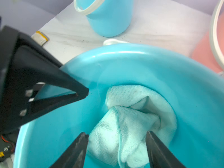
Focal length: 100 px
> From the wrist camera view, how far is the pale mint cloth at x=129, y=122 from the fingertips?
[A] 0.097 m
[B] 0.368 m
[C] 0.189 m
A
